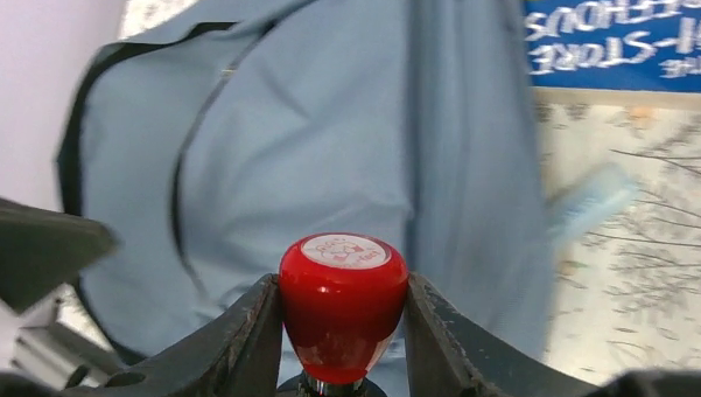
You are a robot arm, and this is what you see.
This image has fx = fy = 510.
The range offset of the surface at <112, 370> beyond the surface at <338, 12> is 8.3 inches.
The surface at <412, 209> has a depth from the camera of 10.4 inches.
The real-world distance between the surface at <338, 12> and the surface at <161, 341> is approximately 11.9 inches.
Of the two, the surface at <161, 341> and the surface at <506, 236>, the farther is the surface at <161, 341>.
The surface at <461, 70> has a depth from the camera of 10.0 inches.
The distance from the camera to the surface at <6, 259> is 8.4 inches.
As the crow flies, the surface at <112, 370> to the surface at <412, 209> is 16.5 inches.
